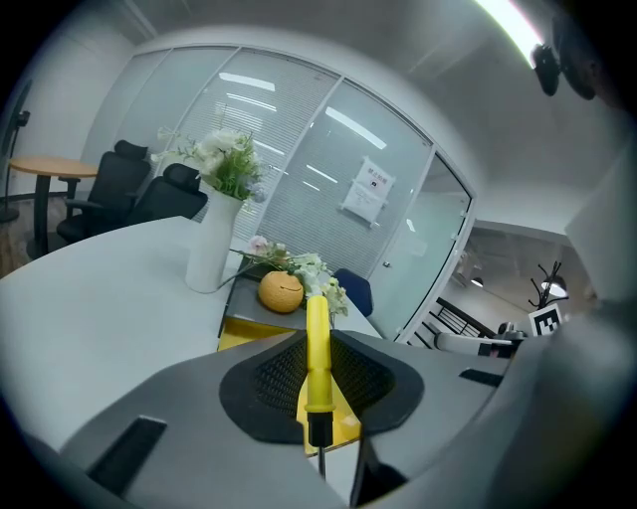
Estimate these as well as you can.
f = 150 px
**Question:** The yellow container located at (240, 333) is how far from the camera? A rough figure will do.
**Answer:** approximately 0.26 m

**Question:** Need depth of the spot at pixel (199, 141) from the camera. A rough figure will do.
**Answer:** approximately 0.85 m

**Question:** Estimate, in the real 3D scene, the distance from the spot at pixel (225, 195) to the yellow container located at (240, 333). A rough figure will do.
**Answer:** approximately 0.27 m

